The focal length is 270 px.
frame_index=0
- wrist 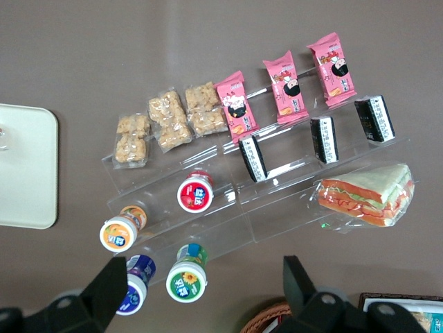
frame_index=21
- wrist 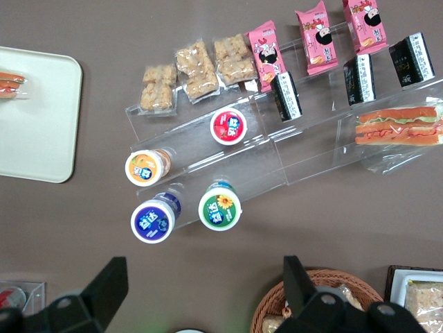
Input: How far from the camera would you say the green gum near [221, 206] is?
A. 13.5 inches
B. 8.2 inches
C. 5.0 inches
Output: A.
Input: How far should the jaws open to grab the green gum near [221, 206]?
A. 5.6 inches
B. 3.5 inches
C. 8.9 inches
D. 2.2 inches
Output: D.
